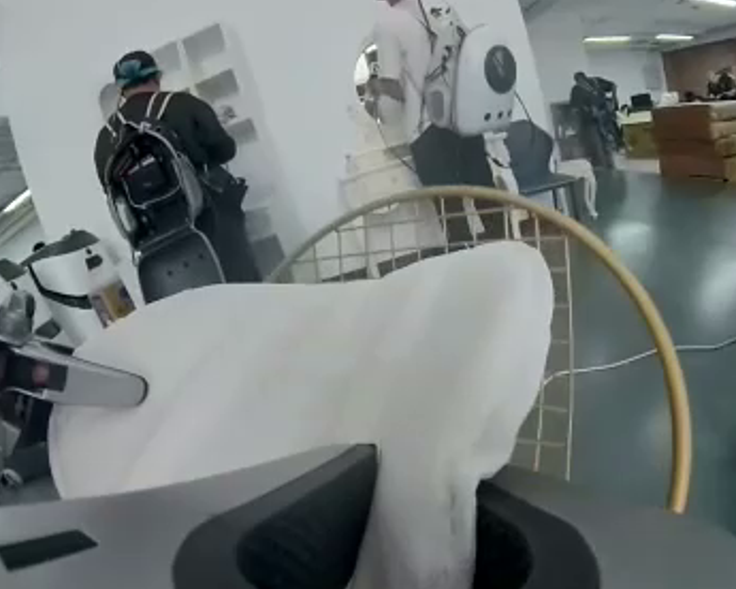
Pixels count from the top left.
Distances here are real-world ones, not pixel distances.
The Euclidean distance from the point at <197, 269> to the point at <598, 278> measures 5.9 feet.
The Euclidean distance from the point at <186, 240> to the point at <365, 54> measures 5.2 feet.
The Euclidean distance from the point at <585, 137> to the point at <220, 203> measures 16.0 feet.
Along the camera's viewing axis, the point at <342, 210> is 7.0 feet out.
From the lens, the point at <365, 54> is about 5.8 feet away.
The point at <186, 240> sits 3.7 feet from the camera.
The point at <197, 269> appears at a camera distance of 3.8 feet.
